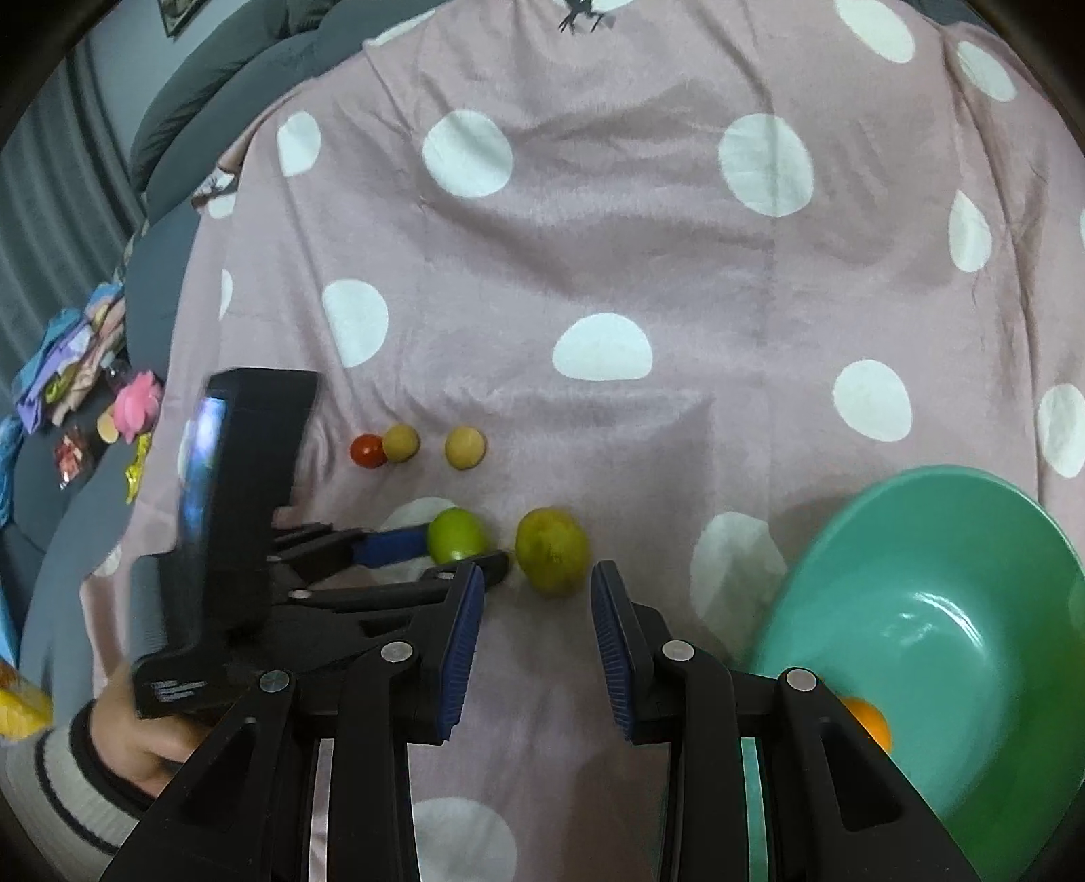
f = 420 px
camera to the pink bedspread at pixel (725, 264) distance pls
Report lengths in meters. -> That's 0.240 meters.
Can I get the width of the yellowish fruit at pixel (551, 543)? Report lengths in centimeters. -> Around 3.7 centimeters, I'd say.
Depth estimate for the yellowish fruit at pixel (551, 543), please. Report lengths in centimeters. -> The depth is 19.6 centimeters.
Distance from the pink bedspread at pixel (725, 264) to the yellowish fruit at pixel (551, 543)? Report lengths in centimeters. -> Just about 21.5 centimeters.
